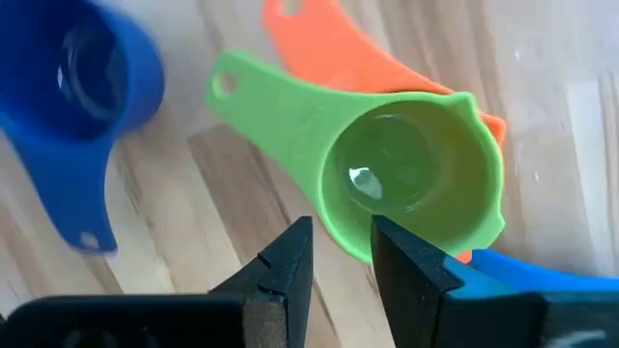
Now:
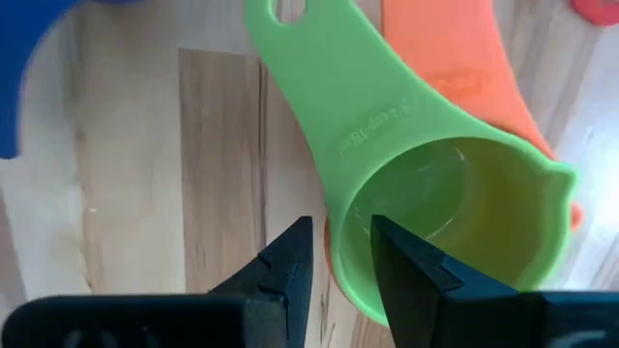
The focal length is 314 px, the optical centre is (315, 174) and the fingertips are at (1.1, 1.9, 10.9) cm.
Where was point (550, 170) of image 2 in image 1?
[449, 102]
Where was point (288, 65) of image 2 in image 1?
[245, 116]
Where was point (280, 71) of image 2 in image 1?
[239, 123]
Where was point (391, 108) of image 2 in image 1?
[312, 115]
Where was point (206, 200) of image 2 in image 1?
[247, 237]
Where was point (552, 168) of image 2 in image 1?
[449, 100]
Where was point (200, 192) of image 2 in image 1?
[241, 233]
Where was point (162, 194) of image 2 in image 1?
[215, 245]
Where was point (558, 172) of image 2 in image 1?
[456, 101]
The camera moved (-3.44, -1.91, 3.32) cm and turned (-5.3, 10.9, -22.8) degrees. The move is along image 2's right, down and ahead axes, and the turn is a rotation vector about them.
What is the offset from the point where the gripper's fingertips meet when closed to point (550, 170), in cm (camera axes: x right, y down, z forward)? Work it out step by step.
In image 1: (449, 102)
Lens distortion: small
With the camera's turn undone = (449, 102) rotated by (5.3, -10.9, 22.8) degrees = (408, 121)
Disparity in x = 408 − 550 = -142 px
Pixels from centre = 408 − 315 = 93 px
Depth = (focal length × move right − pixels from centre × move ahead) / disparity = (314 × (-3.44) − 93 × 3.32) / (-142) = (-1080.16 − 308.76) / (-142) = -1388.92 / (-142) = 9.8 cm
Right of the camera = (x − centre x) × depth / focal length = (550 − 315) × 9.8 / 314 = 7.3 cm
Down from the camera = (y − centre y) × depth / focal length = (170 − 174) × 9.8 / 314 = -0.1 cm
Offset = (right, down, depth) − fingertips = (7.3, -0.1, 9.8) − (1.1, 1.9, 10.9) = (6.2, -2.0, -1.1) cm
Between the fingers? no
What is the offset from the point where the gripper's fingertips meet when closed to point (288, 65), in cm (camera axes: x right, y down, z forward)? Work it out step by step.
In image 1: (245, 116)
Lens distortion: small
With the camera's turn undone = (245, 116) rotated by (5.3, -10.9, 22.8) degrees = (215, 45)
Disparity in x = 215 − 288 = -73 px
Pixels from centre = 215 − 315 = -100 px
Depth = (focal length × move right − pixels from centre × move ahead) / disparity = (314 × (-3.44) − (-100) × 3.32) / (-73) = (-1080.16 − (-332)) / (-73) = -748.16 / (-73) = 10.2 cm
Right of the camera = (x − centre x) × depth / focal length = (288 − 315) × 10.2 / 314 = -0.9 cm
Down from the camera = (y − centre y) × depth / focal length = (65 − 174) × 10.2 / 314 = -3.5 cm
Offset = (right, down, depth) − fingertips = (-0.9, -3.5, 10.2) − (1.1, 1.9, 10.9) = (-2.0, -5.4, -0.7) cm
Between the fingers? no
